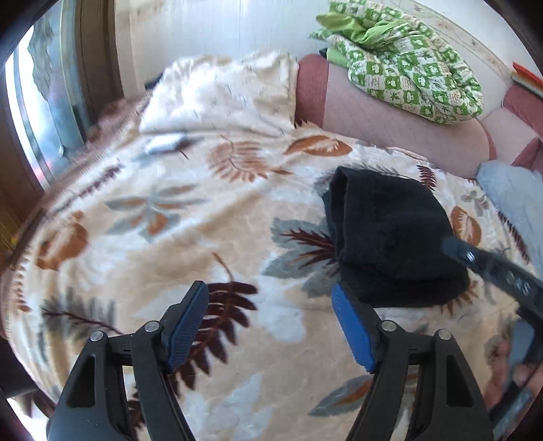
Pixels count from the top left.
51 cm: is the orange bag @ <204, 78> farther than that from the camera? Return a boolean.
I'd need a view that shows the orange bag, and this one doesn't.
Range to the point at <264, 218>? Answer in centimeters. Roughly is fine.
~27 cm.
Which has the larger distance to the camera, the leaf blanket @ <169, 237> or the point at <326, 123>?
The point at <326, 123>.
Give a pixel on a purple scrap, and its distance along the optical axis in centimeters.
I can't see the purple scrap here.
